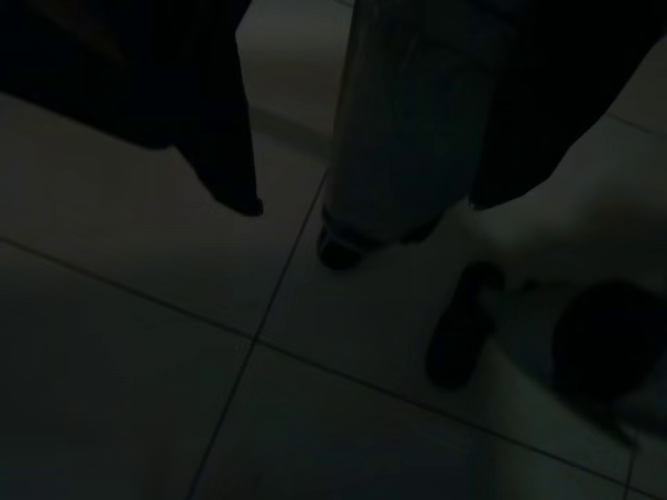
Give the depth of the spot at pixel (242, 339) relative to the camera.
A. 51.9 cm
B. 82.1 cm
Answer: A
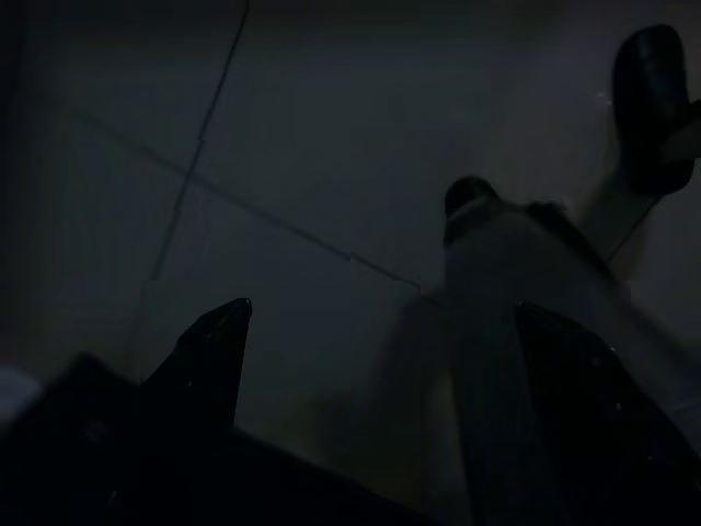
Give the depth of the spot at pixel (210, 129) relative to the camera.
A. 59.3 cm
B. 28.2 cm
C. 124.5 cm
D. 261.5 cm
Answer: A
